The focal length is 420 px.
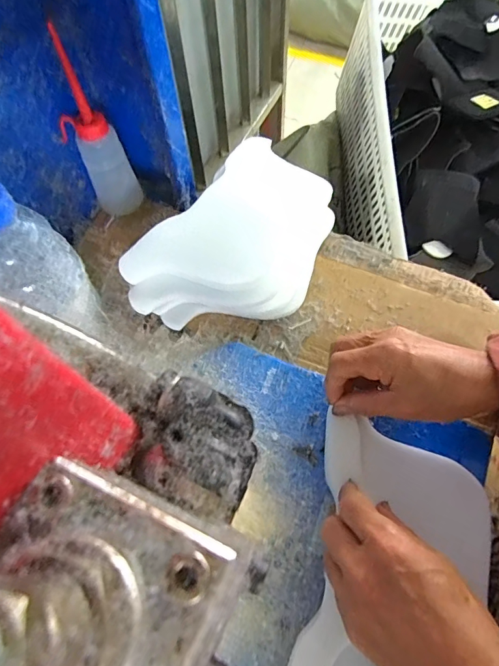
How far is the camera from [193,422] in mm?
97

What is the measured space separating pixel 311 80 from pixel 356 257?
1556 mm

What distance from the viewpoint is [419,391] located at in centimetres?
31.9

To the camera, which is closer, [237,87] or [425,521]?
[425,521]

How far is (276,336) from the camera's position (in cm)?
42.9

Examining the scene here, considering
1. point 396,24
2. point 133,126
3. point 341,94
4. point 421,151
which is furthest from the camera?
point 341,94

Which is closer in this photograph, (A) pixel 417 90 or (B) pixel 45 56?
(B) pixel 45 56

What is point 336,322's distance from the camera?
433mm

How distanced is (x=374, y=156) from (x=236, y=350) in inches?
15.53

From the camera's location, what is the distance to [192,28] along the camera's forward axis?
2.182 ft

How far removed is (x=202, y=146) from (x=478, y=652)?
86.3 centimetres

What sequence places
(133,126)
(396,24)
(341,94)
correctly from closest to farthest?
(133,126) → (396,24) → (341,94)

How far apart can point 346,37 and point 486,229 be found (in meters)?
1.418

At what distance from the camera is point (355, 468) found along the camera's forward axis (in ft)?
1.169

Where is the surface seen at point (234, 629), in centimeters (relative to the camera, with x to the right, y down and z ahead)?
(-1.1, 22.9, 32.2)

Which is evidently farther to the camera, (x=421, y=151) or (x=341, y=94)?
(x=341, y=94)

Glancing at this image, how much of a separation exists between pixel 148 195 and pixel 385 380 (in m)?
0.370

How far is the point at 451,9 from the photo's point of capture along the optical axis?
0.653 metres

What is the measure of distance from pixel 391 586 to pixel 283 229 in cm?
35.5

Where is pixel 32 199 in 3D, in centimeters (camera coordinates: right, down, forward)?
(-22.2, -13.7, 42.7)

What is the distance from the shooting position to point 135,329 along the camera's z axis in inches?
17.44

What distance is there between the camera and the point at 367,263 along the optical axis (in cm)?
47.7

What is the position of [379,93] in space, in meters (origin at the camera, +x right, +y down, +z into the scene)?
(0.180, -0.331, 0.577)
